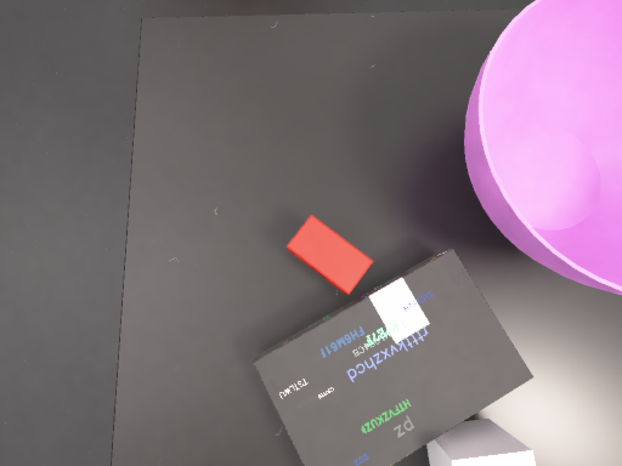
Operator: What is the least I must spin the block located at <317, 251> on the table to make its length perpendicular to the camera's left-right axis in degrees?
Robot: 52°
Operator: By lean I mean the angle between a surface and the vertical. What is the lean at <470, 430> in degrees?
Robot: 0°
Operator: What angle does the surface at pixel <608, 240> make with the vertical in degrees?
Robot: 43°
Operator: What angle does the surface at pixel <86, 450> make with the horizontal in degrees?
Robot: 0°
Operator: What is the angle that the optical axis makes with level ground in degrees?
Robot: 80°
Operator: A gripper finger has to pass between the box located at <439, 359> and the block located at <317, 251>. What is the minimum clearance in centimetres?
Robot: 0.9 cm
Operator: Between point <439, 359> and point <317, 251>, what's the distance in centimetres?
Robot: 12.0 cm
